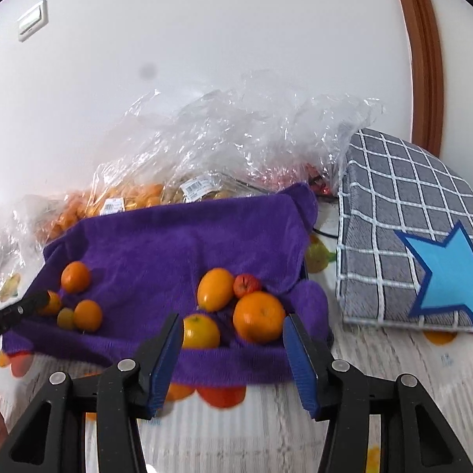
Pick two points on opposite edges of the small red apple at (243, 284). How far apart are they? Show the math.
Real span ~ 2.3 cm
Edges: (233, 289), (258, 279)
Span in pixels = sqrt((258 - 233)**2 + (289 - 279)**2) = 27 px
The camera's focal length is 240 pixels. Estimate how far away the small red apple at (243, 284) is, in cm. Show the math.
Depth = focal length * real span / span in pixels = 240 * 2.3 / 27 = 20.4 cm
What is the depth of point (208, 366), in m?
0.15
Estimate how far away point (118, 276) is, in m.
0.27
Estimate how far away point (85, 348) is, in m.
0.17
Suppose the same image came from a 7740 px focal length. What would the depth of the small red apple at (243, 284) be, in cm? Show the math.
Depth = focal length * real span / span in pixels = 7740 * 2.3 / 27 = 659.3 cm
